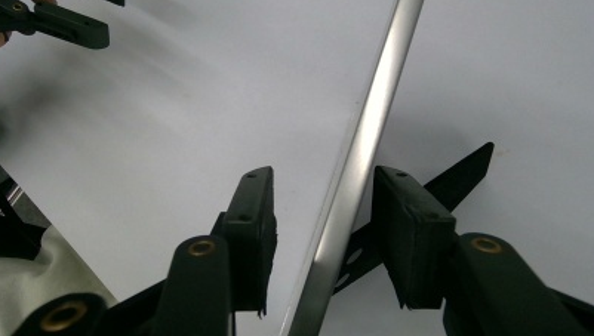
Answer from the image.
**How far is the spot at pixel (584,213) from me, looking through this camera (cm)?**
19 centimetres

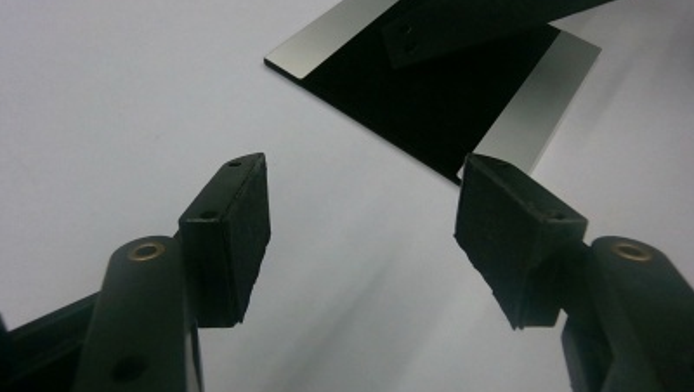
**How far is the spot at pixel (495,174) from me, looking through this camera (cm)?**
9 centimetres

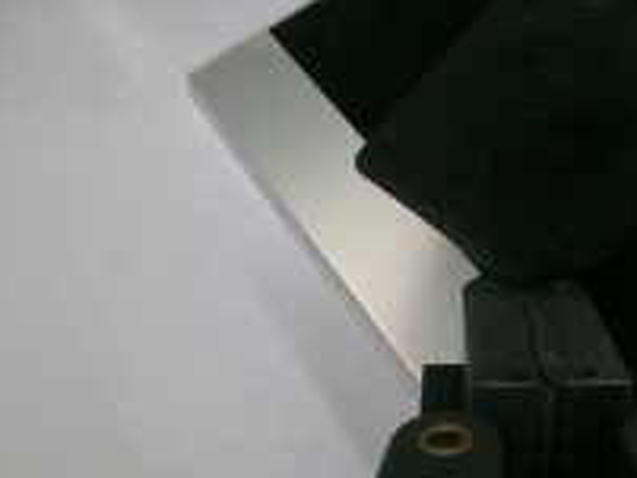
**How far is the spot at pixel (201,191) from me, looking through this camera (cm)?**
21 centimetres

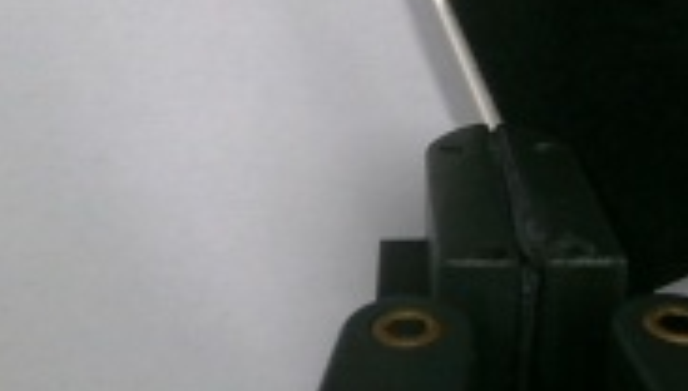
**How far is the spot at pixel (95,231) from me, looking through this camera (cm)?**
12 centimetres

